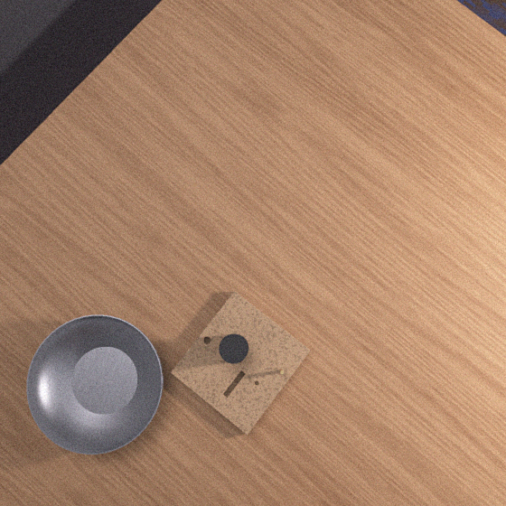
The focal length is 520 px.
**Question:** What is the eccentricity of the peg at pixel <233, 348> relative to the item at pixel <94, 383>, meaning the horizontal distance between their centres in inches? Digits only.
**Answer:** 6

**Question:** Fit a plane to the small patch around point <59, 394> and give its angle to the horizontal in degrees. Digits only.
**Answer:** 28

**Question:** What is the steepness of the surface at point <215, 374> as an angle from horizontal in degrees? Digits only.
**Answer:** 0

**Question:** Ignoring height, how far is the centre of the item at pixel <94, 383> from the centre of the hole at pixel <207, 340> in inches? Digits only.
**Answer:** 5

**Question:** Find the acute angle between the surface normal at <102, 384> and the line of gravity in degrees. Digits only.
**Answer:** 0

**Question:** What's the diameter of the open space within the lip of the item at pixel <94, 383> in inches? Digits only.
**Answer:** 6

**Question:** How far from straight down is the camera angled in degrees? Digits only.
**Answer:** 9

